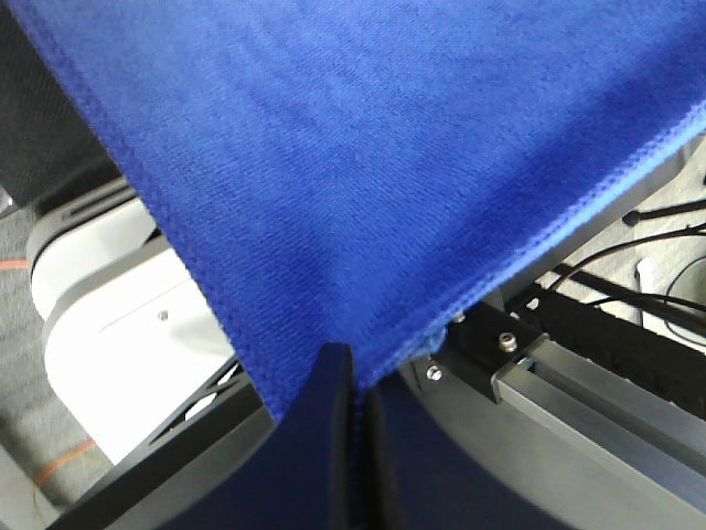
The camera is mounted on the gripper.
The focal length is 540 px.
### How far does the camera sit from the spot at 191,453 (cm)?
approximately 32.3 cm

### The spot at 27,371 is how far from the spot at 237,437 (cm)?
approximately 85.0 cm

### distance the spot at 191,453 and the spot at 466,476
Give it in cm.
approximately 29.1 cm

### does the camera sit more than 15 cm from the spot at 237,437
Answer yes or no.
yes

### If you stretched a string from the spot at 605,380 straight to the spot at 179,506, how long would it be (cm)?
approximately 24.2 cm

